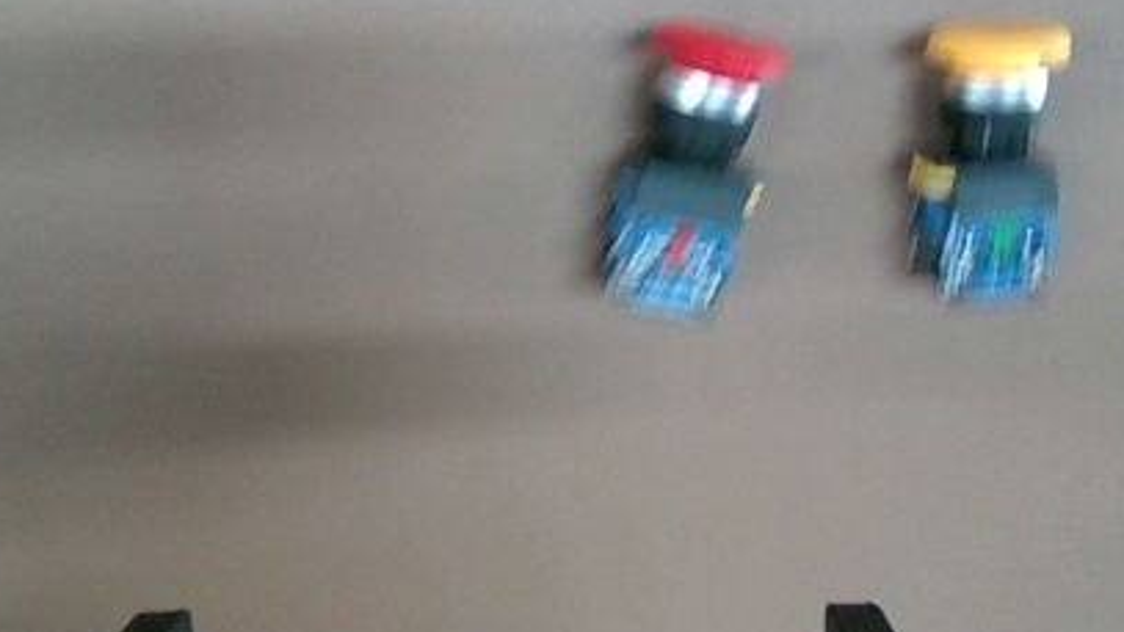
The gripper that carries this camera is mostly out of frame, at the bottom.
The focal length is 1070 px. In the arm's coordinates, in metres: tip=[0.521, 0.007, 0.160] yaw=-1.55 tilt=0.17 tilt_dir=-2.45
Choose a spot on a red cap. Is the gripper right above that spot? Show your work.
Red cap: pixel (694, 45)
Where the gripper would land: (481, 309)
Error right in the image ~ 0.057 m
Error up in the image ~ 0.078 m
Image right, in the arm's axes = (cos(yaw), sin(yaw)) = (cos(-1.55), sin(-1.55)) = (0.021, -1.000)
Image up, in the arm's axes = (-sin(yaw), cos(yaw)) = (1.000, 0.021)
Move = error right * image right + error up * image up = 0.057 * (0.021, -1.000) + 0.078 * (1.000, 0.021) = (0.079, -0.055) m
New position = tip + move = (0.521, 0.007) + (0.079, -0.055) = (0.600, -0.048) m
Distance to move = sqrt(0.079**2 + (-0.055)**2) = 0.096 m
Lined up (within 0.02 m)? 0.096 >= 0.02, so no
